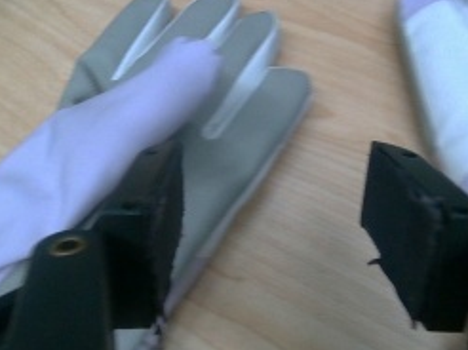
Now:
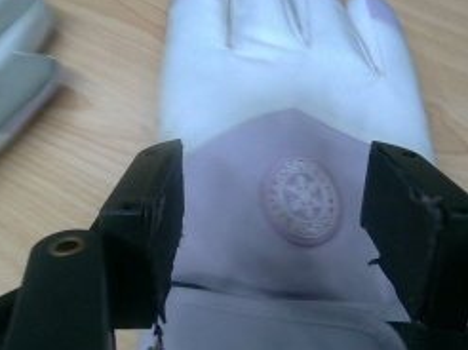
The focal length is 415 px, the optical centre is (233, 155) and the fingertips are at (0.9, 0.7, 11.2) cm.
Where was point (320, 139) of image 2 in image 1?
out of view
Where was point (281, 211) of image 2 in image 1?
out of view
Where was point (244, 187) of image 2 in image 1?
out of view
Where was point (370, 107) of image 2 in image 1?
out of view
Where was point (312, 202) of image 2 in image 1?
out of view
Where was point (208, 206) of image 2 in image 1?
out of view
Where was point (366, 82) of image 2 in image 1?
out of view
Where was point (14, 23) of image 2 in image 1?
[264, 41]
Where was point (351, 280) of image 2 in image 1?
out of view
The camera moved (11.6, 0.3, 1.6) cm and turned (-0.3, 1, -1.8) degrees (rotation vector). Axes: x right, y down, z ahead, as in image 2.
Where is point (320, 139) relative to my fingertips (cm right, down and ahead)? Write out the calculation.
In image 1: out of view, so can't triangulate
Estimated depth ≈ 14.4 cm
Right of the camera = (x - centre x) * depth / focal length = (320 - 233) * 14.4 / 415 = 3.0 cm
Down from the camera = (y - centre y) * depth / focal length = (139 - 155) * 14.4 / 415 = -0.6 cm
From the fingertips = (right, down, depth) - fingertips = (3.0, -0.6, 14.4) - (0.9, 0.7, 11.2) = (2.1, -1.3, 3.2) cm
Would the fingertips close on that exact spot? no
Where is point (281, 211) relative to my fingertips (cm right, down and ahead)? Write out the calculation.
In image 1: out of view, so can't triangulate
Estimated depth ≈ 13.1 cm
Right of the camera = (x - centre x) * depth / focal length = (281 - 233) * 13.1 / 415 = 1.5 cm
Down from the camera = (y - centre y) * depth / focal length = (211 - 155) * 13.1 / 415 = 1.8 cm
From the fingertips = (right, down, depth) - fingertips = (1.5, 1.8, 13.1) - (0.9, 0.7, 11.2) = (0.6, 1.1, 1.9) cm
Would the fingertips close on that exact spot? maybe
